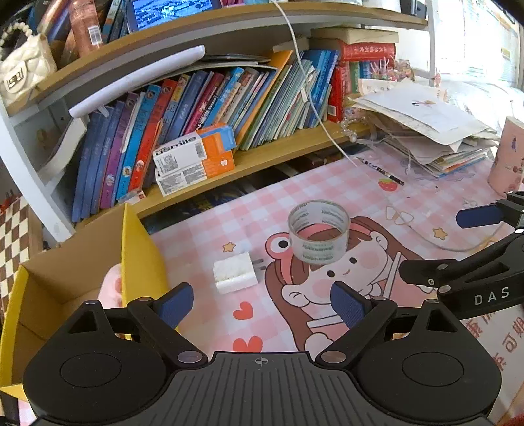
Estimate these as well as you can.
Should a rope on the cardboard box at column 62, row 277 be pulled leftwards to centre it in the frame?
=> No.
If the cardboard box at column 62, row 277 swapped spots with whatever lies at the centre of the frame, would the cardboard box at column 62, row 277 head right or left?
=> Right.
